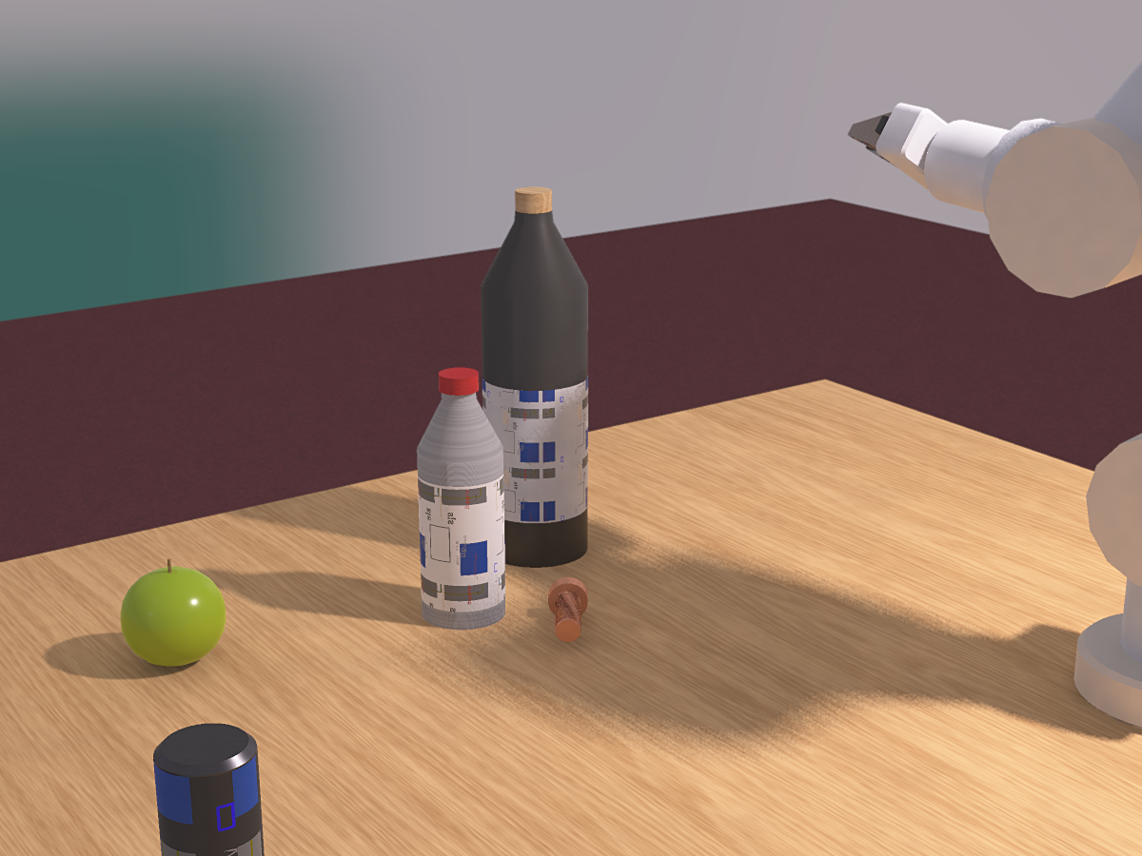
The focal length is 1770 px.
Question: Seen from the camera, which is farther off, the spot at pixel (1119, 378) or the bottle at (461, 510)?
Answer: The spot at pixel (1119, 378) sits farther back.

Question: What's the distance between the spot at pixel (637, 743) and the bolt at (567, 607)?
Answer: That's roughly 0.18 metres.

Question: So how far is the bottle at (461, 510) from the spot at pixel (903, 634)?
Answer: Straight line: 0.35 metres.

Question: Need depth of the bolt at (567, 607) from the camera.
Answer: It's 1.35 metres away.

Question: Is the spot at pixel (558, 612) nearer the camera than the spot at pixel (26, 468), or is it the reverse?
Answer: That would be the spot at pixel (558, 612).

